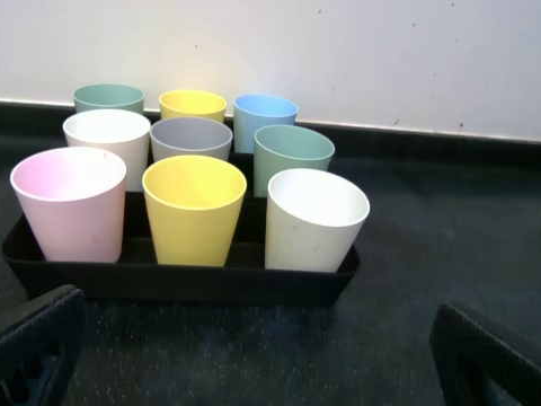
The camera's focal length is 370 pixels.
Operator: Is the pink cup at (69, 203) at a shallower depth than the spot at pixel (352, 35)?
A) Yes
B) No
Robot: A)
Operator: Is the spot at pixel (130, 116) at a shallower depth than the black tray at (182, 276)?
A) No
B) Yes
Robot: A)
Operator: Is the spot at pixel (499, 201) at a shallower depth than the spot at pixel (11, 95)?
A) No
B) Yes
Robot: A)
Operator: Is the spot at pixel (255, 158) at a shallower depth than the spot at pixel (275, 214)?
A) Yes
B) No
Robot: B)
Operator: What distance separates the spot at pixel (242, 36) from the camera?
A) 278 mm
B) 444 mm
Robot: B)
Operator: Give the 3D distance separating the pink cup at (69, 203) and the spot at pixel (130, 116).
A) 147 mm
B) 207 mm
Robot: A)
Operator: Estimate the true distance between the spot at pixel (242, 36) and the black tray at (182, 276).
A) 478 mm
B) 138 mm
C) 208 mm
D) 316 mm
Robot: D)
